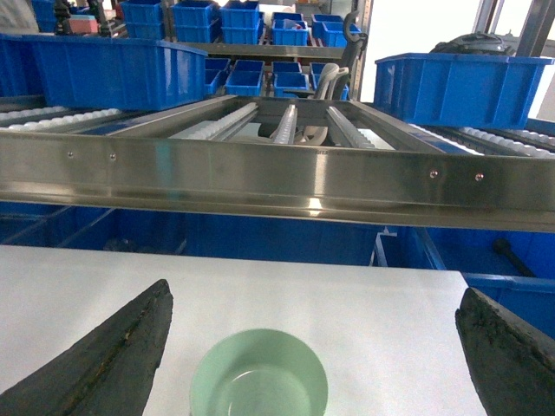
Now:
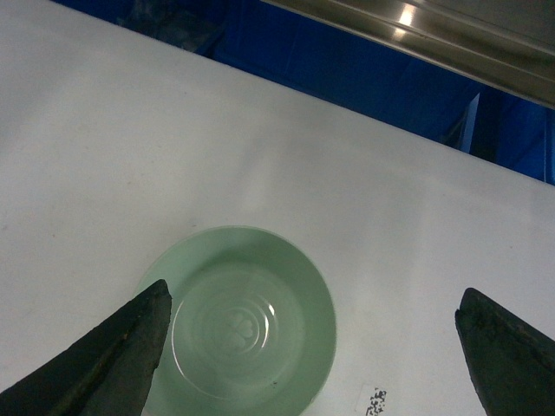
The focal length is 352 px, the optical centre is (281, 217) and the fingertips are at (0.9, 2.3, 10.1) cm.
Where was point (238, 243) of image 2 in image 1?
[246, 346]
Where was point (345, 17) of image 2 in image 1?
[271, 211]
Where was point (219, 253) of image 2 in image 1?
[235, 360]
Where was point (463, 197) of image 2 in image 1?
[379, 289]
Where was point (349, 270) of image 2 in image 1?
[324, 352]
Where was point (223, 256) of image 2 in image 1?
[238, 361]
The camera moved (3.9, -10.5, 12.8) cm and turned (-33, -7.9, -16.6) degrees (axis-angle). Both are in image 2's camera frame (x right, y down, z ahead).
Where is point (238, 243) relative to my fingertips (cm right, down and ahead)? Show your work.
Same point in image 1: (246, 346)
Lens distortion: small
Corrected for the turn = (246, 346) rotated by (33, 7.9, 16.6) degrees = (291, 131)
Parallax in y = 131 - 243 = -112 px
Pixels from centre = 131 - 217 = -86 px
Depth = (focal length · move down - pixels from centre · move ahead) / parallax = (352 · (-10.5) - (-86) · 12.8) / (-112) = (-3696 - (-1100.8)) / (-112) = -2595.2 / (-112) = 23.2 cm
Right of the camera = (x - centre x) · depth / focal length = (238 - 281) · 23.2 / 352 = -2.8 cm
Down from the camera = (y - centre y) · depth / focal length = (243 - 217) · 23.2 / 352 = 1.7 cm
Offset = (right, down, depth) - fingertips = (-2.8, 1.7, 23.2) - (0.9, 2.3, 10.1) = (-3.7, -0.6, 13.1) cm
Would closing now pinch that exact spot? no
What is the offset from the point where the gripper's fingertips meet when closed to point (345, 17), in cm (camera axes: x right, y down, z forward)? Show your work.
Same point in image 1: (271, 211)
Lens distortion: small
Corrected for the turn = (271, 211) rotated by (33, 7.9, 16.6) degrees = (360, -13)
Parallax in y = -13 - 17 = -30 px
Pixels from centre = -13 - 217 = -230 px
Depth = (focal length · move down - pixels from centre · move ahead) / parallax = (352 · (-10.5) - (-230) · 12.8) / (-30) = (-3696 - (-2944)) / (-30) = -752 / (-30) = 25.1 cm
Right of the camera ≈ 4.7 cm
Down from the camera ≈ -14.4 cm
Offset = (right, down, depth) - fingertips = (4.7, -14.4, 25.1) - (0.9, 2.3, 10.1) = (3.8, -16.7, 15.0) cm
Would closing now pinch that exact spot? no
